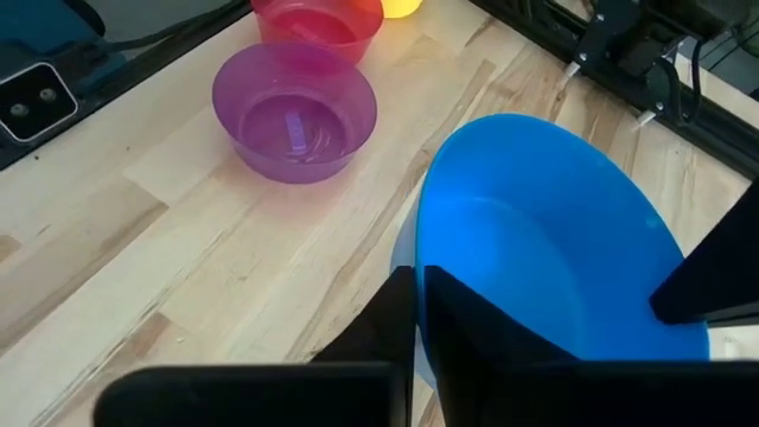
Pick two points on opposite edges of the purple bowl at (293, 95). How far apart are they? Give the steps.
True span: about 11.7 cm
Edge pixels: (231, 57), (351, 156)
Span in pixels = sqrt((351 - 231)^2 + (156 - 57)^2) = 156 px
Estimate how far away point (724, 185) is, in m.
0.459
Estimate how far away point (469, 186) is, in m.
0.158
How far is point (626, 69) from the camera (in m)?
0.465
